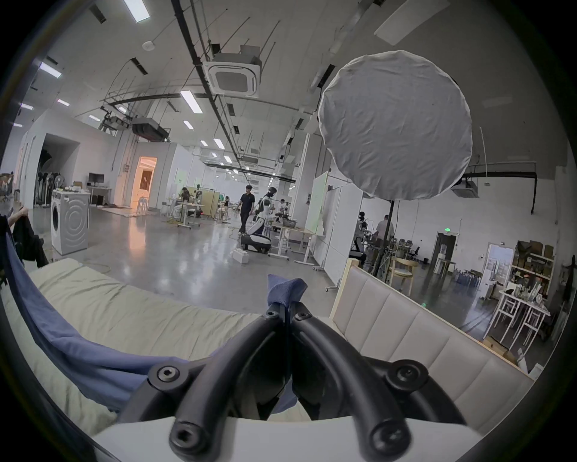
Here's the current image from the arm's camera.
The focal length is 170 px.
closer to camera: the spot at column 263, row 118 or the spot at column 326, row 192? Tell me briefly.
Answer:
I'd say the spot at column 326, row 192.
Which has more distance from the camera: the spot at column 404, row 331 or the spot at column 267, row 137? Tell me briefly.
Answer:
I think the spot at column 267, row 137.
How far apart, point to point, are the spot at column 404, row 331 and the spot at column 326, row 192? Tell me briefly.
Answer:
That's roughly 3.90 metres.
